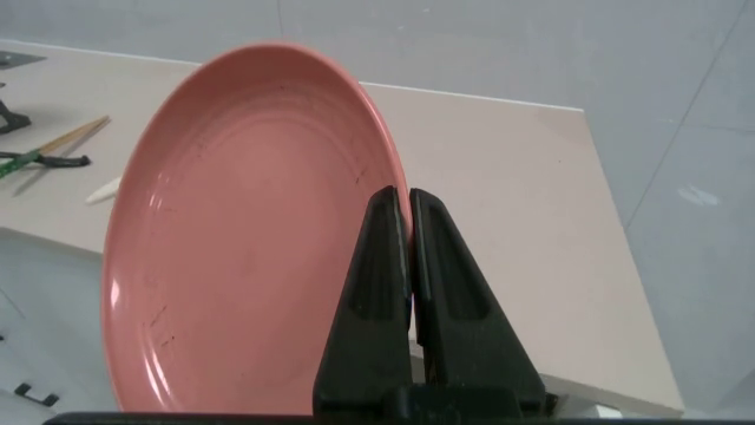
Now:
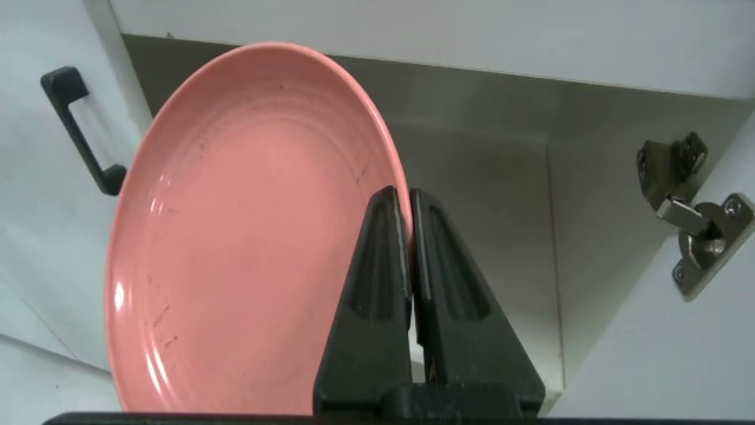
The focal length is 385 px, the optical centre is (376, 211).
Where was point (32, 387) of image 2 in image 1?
out of view
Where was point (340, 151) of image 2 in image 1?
moved
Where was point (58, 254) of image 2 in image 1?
hidden
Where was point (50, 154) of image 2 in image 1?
hidden
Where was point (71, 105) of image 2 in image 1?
hidden
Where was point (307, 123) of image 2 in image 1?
moved
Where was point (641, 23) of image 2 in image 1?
hidden
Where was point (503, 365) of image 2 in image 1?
on the gripper
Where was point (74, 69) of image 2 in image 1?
hidden
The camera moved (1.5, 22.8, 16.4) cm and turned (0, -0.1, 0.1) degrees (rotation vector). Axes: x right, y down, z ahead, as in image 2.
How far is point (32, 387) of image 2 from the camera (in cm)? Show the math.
Same point in image 1: out of view, so can't triangulate
Depth ≈ 79.3 cm
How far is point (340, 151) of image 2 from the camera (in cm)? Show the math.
Same point in image 1: it moved, so can't triangulate
Depth ≈ 15.5 cm
